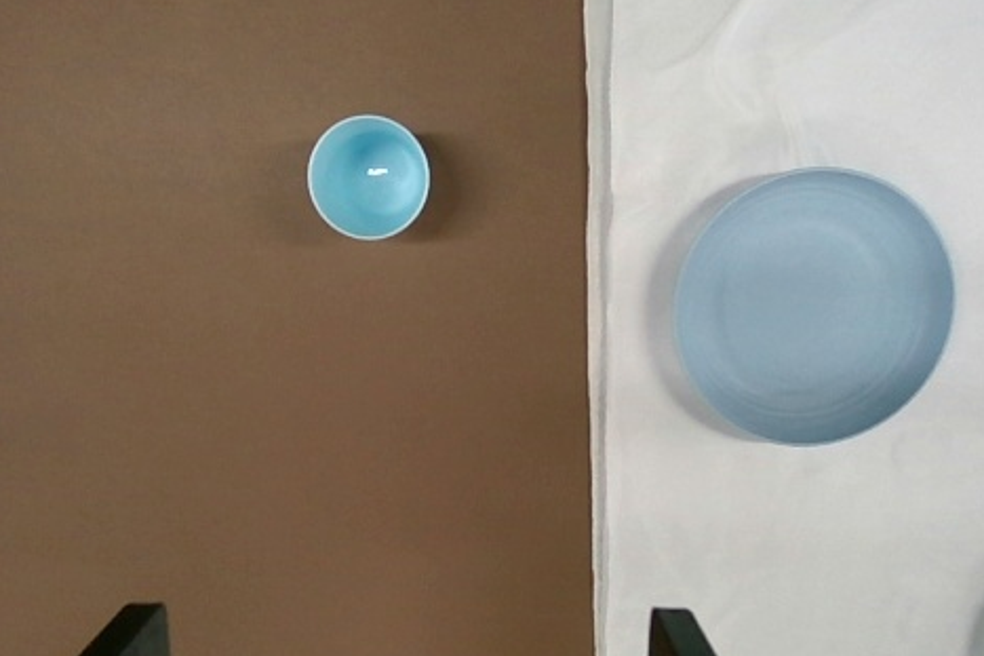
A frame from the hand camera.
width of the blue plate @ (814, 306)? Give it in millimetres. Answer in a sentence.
The true width of the blue plate @ (814, 306) is 199 millimetres.
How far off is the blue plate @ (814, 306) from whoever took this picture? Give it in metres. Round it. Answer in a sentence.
The range from the camera to the blue plate @ (814, 306) is 0.59 metres.
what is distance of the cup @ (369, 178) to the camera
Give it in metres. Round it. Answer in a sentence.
Relative to the camera, the cup @ (369, 178) sits at a depth of 0.58 metres.
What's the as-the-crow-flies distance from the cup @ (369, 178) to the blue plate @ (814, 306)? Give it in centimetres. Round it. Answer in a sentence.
The distance of the cup @ (369, 178) from the blue plate @ (814, 306) is about 33 centimetres.
